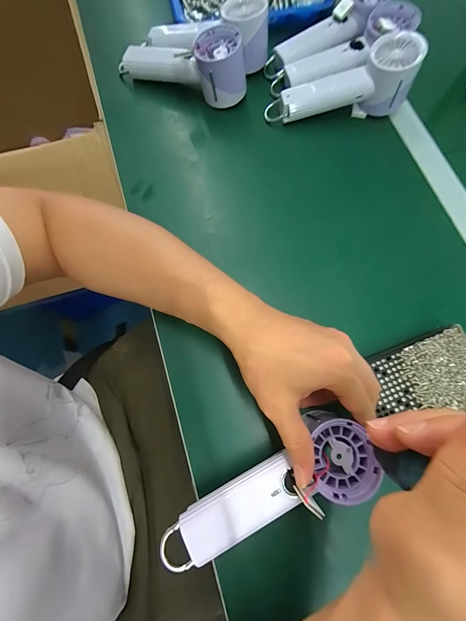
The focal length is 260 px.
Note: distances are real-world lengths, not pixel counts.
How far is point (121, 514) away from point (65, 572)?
0.339 ft

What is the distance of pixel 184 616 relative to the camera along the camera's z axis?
37.6cm

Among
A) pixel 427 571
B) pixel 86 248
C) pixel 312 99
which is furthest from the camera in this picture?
pixel 312 99

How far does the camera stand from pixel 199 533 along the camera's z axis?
0.212 meters

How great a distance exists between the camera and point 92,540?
0.279 m

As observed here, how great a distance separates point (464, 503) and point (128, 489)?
0.392m

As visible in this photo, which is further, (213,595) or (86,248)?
(213,595)

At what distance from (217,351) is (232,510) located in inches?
5.66

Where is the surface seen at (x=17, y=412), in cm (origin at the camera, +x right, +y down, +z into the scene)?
(-21.9, 10.3, 26.3)

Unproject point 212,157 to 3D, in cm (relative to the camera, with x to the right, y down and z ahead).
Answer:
(-3.0, -22.1, 37.2)

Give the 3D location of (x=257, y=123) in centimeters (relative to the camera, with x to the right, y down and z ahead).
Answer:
(3.5, -26.7, 37.0)

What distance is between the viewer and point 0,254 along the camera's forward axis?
0.722 feet

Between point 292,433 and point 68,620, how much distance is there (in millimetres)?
250

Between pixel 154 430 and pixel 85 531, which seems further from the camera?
pixel 154 430

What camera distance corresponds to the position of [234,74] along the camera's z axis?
13.99 inches

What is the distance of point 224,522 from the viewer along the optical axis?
8.42 inches

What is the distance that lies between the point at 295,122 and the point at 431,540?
17.51 inches

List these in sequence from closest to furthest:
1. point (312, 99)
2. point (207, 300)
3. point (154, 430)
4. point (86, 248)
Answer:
point (207, 300), point (86, 248), point (312, 99), point (154, 430)

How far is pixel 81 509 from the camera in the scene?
286 mm

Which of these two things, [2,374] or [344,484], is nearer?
[344,484]

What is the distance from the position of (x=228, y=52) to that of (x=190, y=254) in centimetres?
28.9

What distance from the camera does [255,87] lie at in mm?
378

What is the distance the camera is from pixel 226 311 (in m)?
0.209
